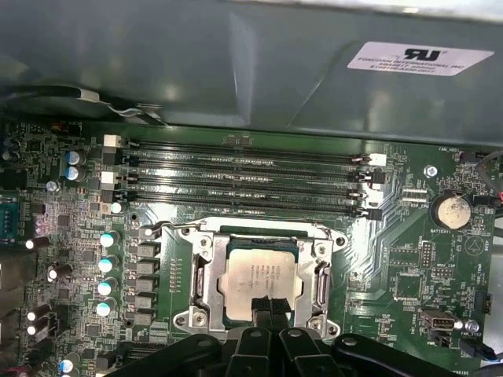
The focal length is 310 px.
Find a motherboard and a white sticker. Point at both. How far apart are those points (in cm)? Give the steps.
Motherboard: pixel (145, 233), depth ≈ 18.5 cm
White sticker: pixel (434, 60), depth ≈ 7.9 cm
Difference across the image ≈ 12.5 cm
Depth difference = 18.5 - 7.9 = 10.6 cm
Total distance = √(difference across the image² + depth difference²) = √(12.5² + 10.6²) = 16.4 cm
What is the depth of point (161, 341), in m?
0.194
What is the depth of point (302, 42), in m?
0.076
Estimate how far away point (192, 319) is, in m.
0.190
